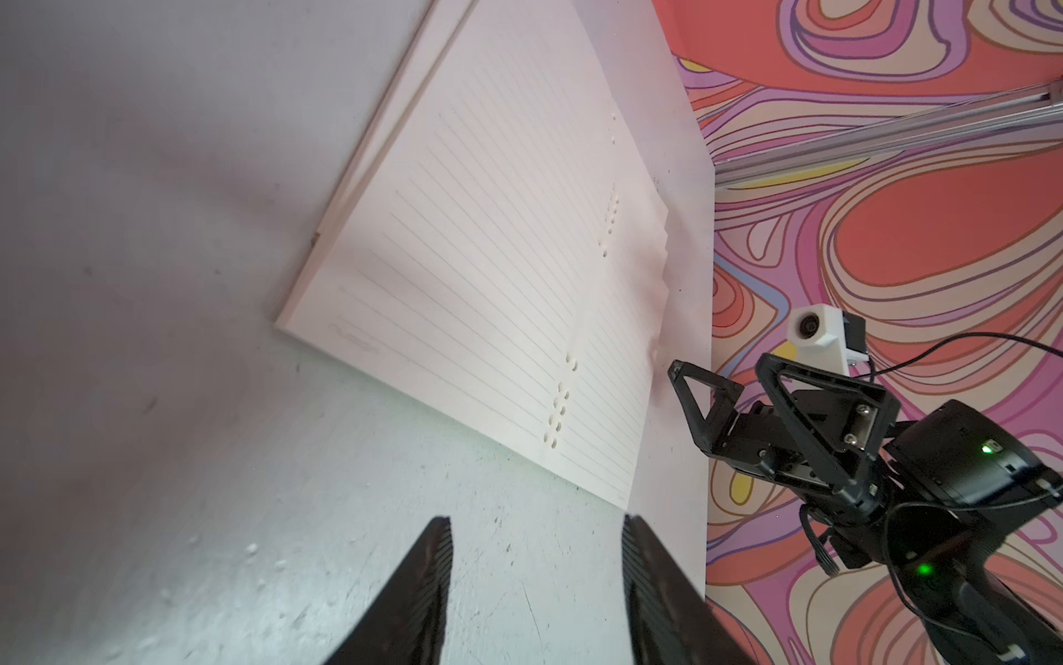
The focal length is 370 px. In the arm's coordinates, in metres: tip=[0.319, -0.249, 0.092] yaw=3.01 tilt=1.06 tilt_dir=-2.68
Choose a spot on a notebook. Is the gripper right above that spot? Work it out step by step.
Notebook: pixel (481, 285)
Where the gripper would land: (369, 480)
Offset right in the picture ≈ 0.056 m
Offset up in the picture ≈ 0.074 m
Picture right, in the arm's axes = (cos(yaw), sin(yaw)) = (cos(3.01), sin(3.01)) = (-0.991, 0.131)
Picture up, in the arm's axes = (-sin(yaw), cos(yaw)) = (-0.131, -0.991)
Move = offset right × picture right + offset up × picture up = 0.056 × (-0.991, 0.131) + 0.074 × (-0.131, -0.991) = (-0.065, -0.066) m
Target = tip + move = (0.319, -0.249) + (-0.065, -0.066) = (0.254, -0.315) m
Length of the move = √((-0.065)² + (-0.066)²) = 0.093 m
Lined up (within 0.02 m)? 0.093 ≥ 0.02, so no
